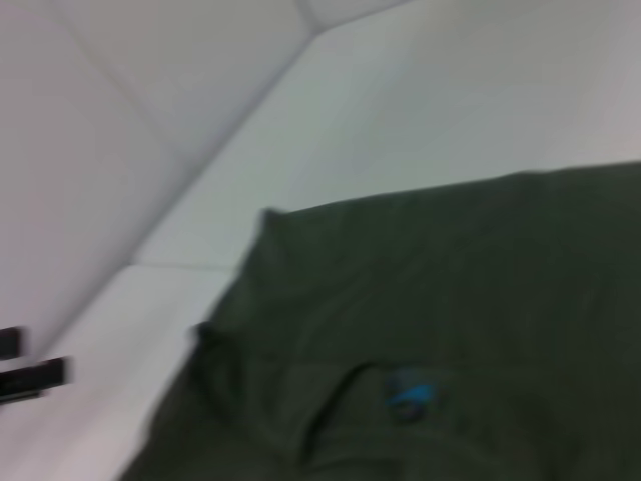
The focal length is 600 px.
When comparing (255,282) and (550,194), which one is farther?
(255,282)

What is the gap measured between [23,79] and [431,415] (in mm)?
709

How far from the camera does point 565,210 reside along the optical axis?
1.586ft

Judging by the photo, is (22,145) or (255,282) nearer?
(255,282)

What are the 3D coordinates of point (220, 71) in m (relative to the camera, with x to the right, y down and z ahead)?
(-0.177, -0.285, 1.020)

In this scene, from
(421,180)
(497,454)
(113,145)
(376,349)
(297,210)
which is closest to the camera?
(497,454)

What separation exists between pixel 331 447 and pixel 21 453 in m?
0.460

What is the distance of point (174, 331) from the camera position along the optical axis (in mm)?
711

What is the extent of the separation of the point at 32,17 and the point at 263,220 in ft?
1.385

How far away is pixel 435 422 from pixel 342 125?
51.6cm

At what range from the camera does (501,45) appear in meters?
0.746

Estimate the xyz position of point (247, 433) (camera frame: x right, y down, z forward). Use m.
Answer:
(-0.065, 0.158, 0.503)

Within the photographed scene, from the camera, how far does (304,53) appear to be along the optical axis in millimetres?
1144

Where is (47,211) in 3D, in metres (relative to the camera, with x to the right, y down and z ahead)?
(-0.387, -0.042, 0.849)

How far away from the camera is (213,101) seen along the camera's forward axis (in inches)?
39.90

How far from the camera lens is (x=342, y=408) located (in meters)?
0.464

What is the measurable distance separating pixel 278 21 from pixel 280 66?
0.258 feet

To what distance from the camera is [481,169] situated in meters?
0.585

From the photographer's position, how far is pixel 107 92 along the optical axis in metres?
0.897

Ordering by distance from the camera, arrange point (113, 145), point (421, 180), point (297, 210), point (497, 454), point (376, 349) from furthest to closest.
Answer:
point (113, 145) → point (297, 210) → point (421, 180) → point (376, 349) → point (497, 454)

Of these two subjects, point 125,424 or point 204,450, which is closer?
point 204,450

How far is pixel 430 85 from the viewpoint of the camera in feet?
2.536

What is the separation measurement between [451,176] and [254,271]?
239 mm
